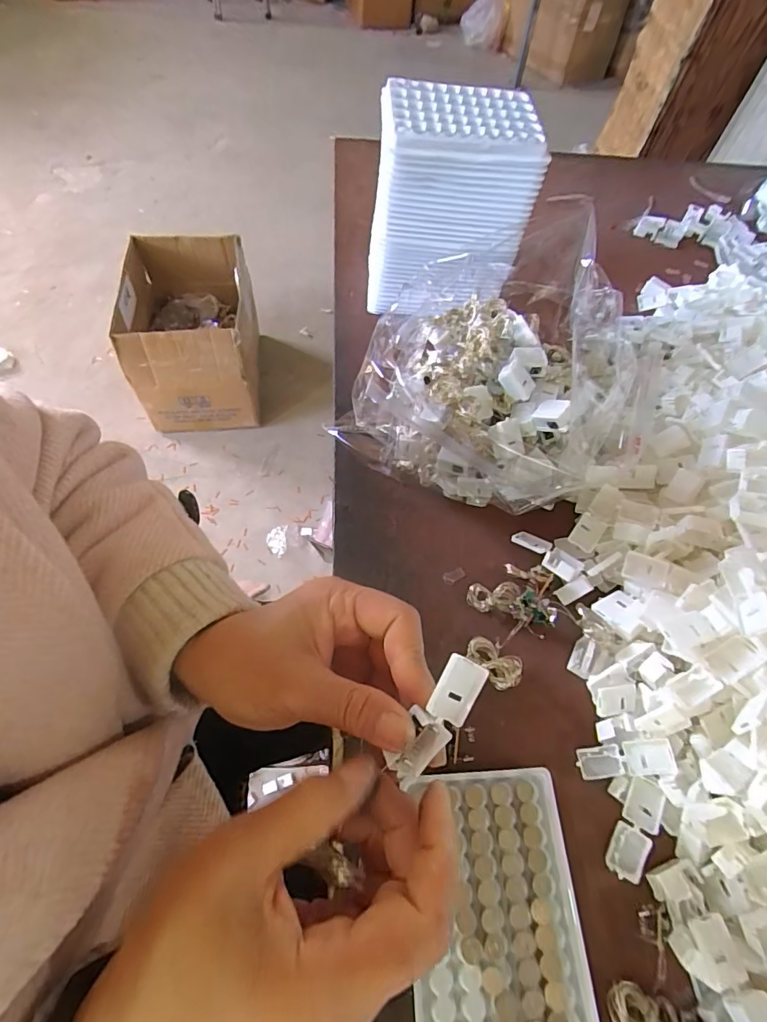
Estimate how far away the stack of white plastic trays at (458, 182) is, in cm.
44.8
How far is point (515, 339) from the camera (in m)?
0.324
